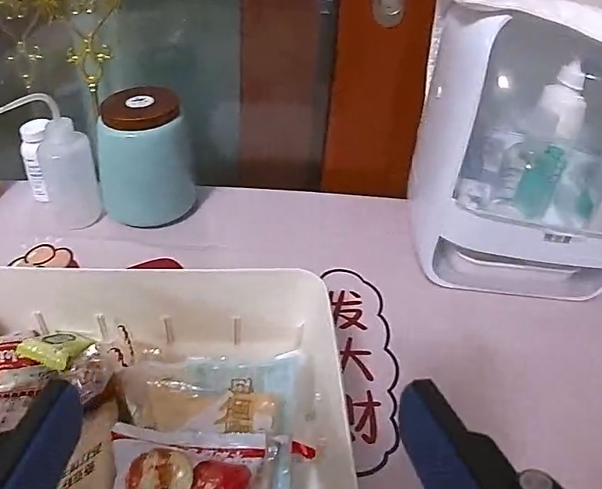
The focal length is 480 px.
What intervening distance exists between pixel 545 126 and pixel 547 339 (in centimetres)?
21.5

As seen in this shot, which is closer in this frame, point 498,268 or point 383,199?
point 498,268

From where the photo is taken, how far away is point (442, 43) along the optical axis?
0.43 m

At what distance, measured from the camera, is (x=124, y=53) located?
1.654 ft

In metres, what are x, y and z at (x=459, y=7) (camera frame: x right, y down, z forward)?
(0.140, -0.200, 0.354)

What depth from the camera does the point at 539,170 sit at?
0.41 meters

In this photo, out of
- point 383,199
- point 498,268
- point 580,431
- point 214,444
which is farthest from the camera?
point 383,199

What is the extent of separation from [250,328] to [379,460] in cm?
15.4

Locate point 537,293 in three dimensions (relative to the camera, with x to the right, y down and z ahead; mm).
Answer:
(265, 52, 483)

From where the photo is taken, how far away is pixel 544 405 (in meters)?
0.39

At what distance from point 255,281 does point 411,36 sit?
0.33m

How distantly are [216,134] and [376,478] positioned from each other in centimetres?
44.9

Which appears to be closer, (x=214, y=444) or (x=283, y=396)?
(x=214, y=444)

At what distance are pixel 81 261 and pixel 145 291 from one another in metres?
0.15

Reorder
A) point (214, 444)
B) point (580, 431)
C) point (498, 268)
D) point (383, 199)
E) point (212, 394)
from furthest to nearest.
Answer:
1. point (383, 199)
2. point (498, 268)
3. point (580, 431)
4. point (212, 394)
5. point (214, 444)

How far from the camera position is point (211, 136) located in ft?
1.96

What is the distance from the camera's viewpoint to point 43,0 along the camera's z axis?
44.7cm

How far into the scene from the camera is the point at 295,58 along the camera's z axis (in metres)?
0.53

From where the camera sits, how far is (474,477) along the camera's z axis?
0.08 meters

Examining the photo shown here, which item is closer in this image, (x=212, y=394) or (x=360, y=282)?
(x=212, y=394)

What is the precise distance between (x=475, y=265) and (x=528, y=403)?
14.6cm

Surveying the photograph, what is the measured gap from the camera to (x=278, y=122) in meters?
0.58

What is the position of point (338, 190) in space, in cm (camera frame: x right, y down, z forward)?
(5.1, -7.1, 62.9)
